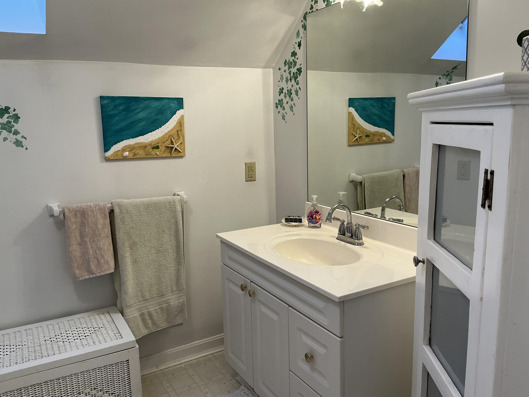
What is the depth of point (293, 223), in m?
2.18
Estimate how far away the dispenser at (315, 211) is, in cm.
213.5
